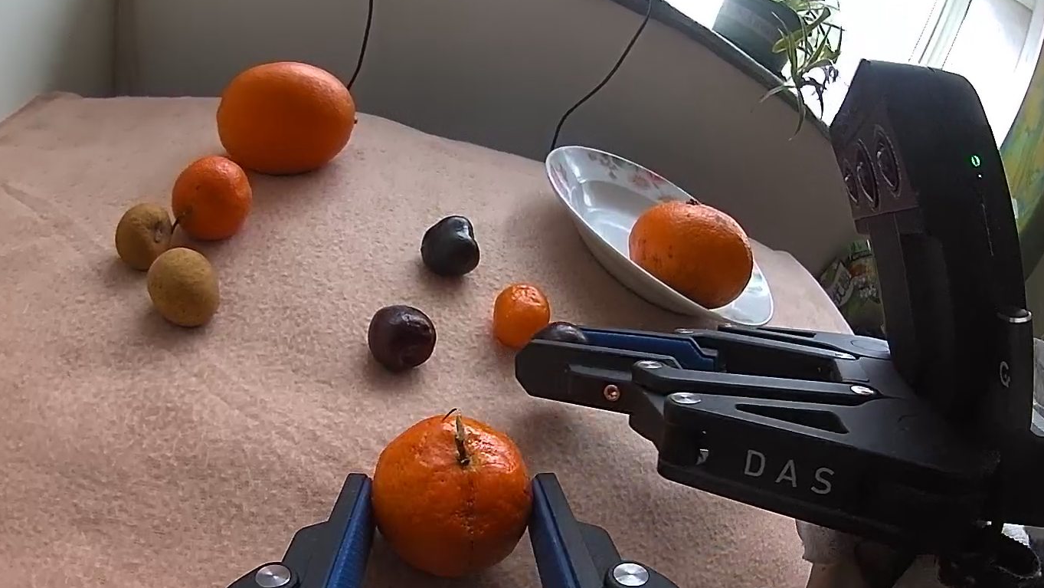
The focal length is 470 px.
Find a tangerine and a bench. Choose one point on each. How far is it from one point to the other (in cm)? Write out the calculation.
Tangerine: at (452, 495), depth ≈ 10.1 cm
Bench: at (77, 430), depth ≈ 11.0 cm
Offset across the image ≈ 11.5 cm
Depth offset = 11.0 − 10.1 = 0.9 cm
Distance = √(offset across the image² + depth offset²) = √(11.5² + 0.9²) = 11.5 cm
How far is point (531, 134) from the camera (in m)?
0.48
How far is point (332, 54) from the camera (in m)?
0.37
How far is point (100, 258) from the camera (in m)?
0.15
